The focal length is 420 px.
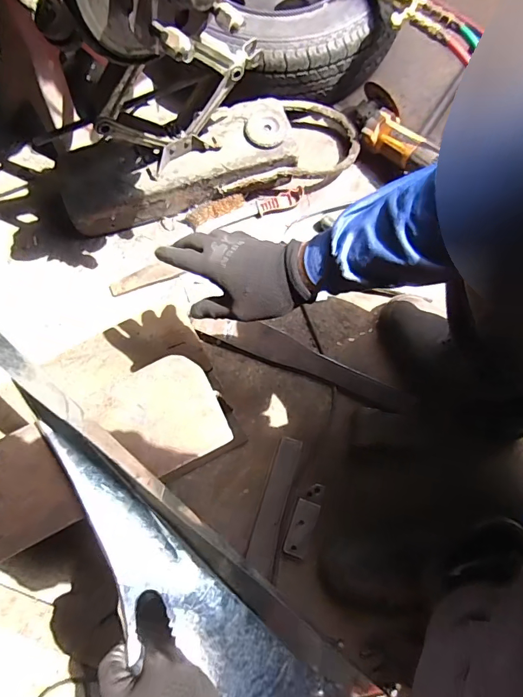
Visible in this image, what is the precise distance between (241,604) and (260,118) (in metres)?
0.76

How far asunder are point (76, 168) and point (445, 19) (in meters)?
0.67

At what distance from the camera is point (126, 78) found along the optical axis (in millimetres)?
564

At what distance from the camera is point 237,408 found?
0.73 m

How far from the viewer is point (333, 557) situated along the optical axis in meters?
0.64

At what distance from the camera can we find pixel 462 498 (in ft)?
2.12

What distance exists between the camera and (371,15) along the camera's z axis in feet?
2.55

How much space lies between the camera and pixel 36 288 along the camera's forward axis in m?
0.80

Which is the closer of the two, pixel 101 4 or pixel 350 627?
pixel 101 4

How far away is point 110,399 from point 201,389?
107 mm

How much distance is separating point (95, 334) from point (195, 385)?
1.190 ft

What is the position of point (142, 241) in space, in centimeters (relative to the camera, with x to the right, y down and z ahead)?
(-23.2, -20.8, 82.2)

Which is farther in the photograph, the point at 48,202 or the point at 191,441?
the point at 48,202

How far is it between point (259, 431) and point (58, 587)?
405 millimetres

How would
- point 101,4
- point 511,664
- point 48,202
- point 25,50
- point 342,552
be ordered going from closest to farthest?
1. point 511,664
2. point 101,4
3. point 342,552
4. point 25,50
5. point 48,202

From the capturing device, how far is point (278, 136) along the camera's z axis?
0.77 metres

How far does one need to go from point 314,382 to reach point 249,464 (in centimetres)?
18.1

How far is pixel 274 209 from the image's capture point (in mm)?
835

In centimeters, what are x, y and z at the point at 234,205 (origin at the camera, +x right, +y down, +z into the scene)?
(-5.3, -27.7, 81.9)

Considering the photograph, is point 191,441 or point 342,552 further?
point 342,552

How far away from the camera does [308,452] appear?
0.72m

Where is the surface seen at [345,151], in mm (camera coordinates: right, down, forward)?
(175, -410, 877)

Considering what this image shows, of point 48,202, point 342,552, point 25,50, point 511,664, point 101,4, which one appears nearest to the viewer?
point 511,664
